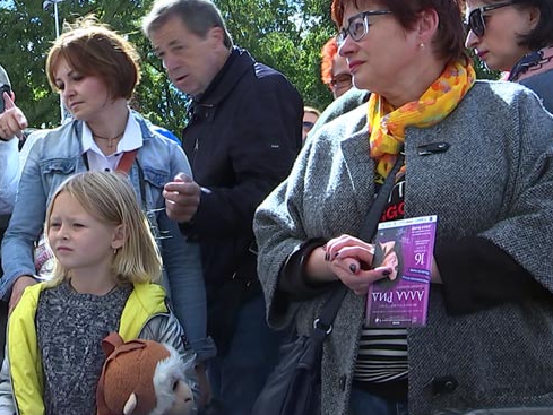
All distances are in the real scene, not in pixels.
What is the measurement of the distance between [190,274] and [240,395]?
1.20 feet

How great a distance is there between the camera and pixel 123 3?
18804 millimetres

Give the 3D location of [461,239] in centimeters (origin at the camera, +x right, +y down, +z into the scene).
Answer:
(36, 6, 189)

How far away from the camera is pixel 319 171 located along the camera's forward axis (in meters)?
2.11

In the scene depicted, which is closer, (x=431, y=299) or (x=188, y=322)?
(x=431, y=299)

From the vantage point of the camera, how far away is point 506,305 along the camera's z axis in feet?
6.24

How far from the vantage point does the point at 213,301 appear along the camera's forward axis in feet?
9.29

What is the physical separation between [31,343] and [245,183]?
809 mm

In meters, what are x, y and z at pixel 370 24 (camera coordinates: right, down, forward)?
(0.20, -0.40, 2.06)

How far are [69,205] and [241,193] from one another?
53 cm

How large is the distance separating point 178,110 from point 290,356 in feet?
61.8

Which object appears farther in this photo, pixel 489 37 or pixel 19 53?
pixel 19 53

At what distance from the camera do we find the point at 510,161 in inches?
75.6

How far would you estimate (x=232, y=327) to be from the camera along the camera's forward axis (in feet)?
9.14

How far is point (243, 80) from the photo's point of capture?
9.61ft

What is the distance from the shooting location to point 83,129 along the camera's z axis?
2.83 metres

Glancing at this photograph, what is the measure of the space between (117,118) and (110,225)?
529 millimetres

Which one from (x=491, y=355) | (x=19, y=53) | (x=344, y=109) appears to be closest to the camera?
(x=491, y=355)

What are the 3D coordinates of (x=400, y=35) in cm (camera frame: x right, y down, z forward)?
(26, -37, 203)

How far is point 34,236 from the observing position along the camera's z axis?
2.77 metres

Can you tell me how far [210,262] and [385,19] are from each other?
105cm

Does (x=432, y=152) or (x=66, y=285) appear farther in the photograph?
(x=66, y=285)

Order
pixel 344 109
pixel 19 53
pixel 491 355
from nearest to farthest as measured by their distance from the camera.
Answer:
1. pixel 491 355
2. pixel 344 109
3. pixel 19 53
